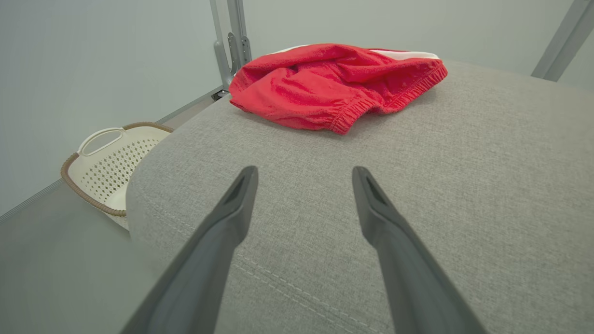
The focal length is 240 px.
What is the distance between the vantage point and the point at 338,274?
6.62 inches

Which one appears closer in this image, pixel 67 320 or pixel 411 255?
pixel 411 255

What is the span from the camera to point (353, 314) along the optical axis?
15.8 cm

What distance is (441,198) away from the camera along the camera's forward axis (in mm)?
191

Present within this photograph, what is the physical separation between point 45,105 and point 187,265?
741mm

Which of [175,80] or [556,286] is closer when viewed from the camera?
[556,286]

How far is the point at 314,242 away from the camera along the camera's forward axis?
7.08 inches

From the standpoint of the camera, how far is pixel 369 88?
0.952 ft

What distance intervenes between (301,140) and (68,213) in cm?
72.1

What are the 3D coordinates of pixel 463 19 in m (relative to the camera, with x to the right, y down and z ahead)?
(0.449, -0.399, 0.603)

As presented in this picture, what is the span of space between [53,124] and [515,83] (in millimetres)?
939

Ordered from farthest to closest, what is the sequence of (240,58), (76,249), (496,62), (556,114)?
(240,58) → (496,62) → (76,249) → (556,114)

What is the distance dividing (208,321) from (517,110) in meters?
0.37

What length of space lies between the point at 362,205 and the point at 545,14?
0.82 meters

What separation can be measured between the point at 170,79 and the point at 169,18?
18.5 centimetres

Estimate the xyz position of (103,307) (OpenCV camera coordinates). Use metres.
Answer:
(-0.377, 0.275, 0.444)

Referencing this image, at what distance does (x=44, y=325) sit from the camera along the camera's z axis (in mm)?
413

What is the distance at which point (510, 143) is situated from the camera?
0.23 meters

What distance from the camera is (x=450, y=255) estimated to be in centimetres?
16.4

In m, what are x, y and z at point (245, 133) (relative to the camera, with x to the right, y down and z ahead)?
(-0.057, -0.037, 0.259)

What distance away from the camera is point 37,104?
19.86 inches

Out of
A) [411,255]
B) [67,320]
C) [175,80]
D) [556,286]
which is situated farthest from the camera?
[175,80]

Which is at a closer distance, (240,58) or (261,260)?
(261,260)
